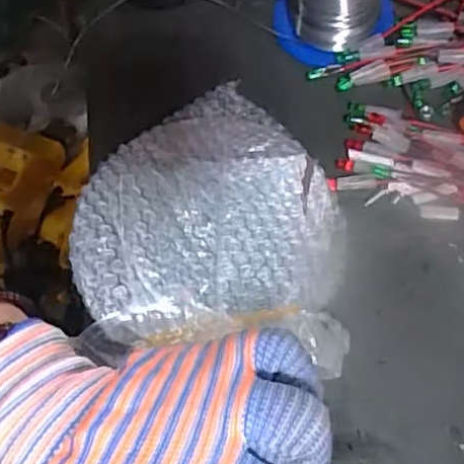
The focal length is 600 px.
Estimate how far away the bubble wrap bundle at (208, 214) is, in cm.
27.7
